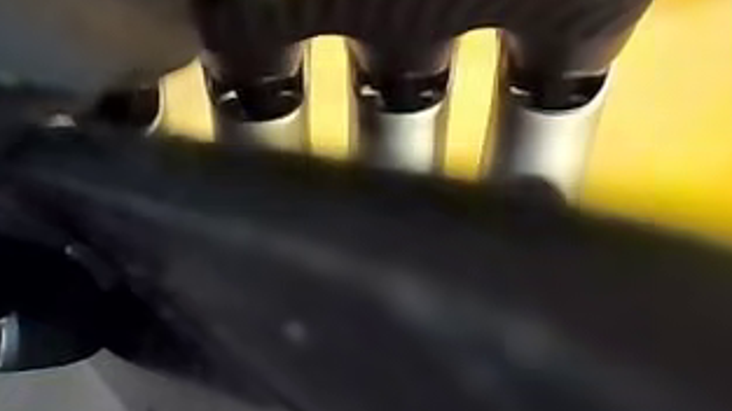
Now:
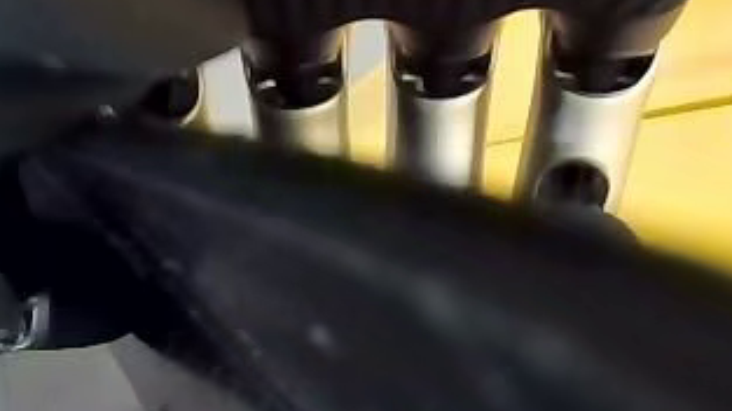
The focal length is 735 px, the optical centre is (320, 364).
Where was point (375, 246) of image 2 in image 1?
on the gripper
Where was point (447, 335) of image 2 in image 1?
on the gripper
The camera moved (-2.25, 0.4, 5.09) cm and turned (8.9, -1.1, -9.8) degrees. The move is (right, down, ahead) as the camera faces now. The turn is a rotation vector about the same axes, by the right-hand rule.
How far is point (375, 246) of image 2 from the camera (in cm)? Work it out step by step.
Same point in image 1: it moves with the camera, so can't triangulate
Depth ≈ 7.4 cm
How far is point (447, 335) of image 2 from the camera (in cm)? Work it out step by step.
Same point in image 1: it moves with the camera, so can't triangulate
Depth ≈ 6.8 cm
